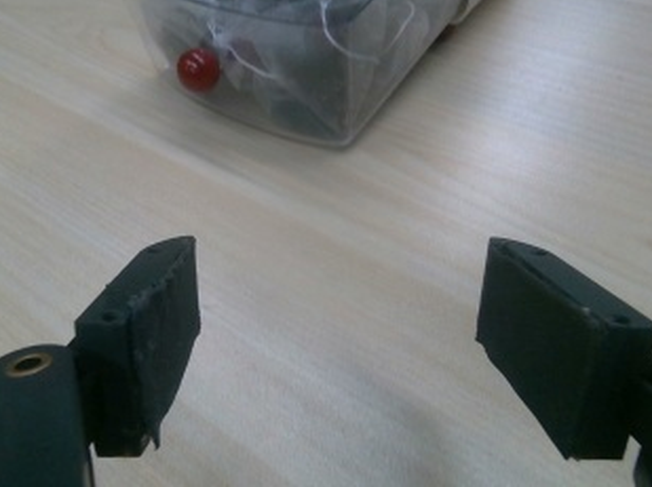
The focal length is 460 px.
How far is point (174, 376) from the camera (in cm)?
8.3
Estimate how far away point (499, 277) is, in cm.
9.1
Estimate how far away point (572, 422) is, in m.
0.070
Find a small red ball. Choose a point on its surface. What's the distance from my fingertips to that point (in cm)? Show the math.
Where the fingertips would meet: at (333, 260), depth ≈ 11.2 cm
Small red ball: at (199, 70), depth ≈ 18.2 cm
Forward = object depth − fingertip depth = 18.2 − 11.2 = 7.0 cm
Right of the fingertips ≈ -4.8 cm
Down from the fingertips ≈ -7.2 cm
Straight-line distance = √(forward² + right² + down²) = √(7.0² + (-4.8)² + (-7.2)²) = 11.1 cm
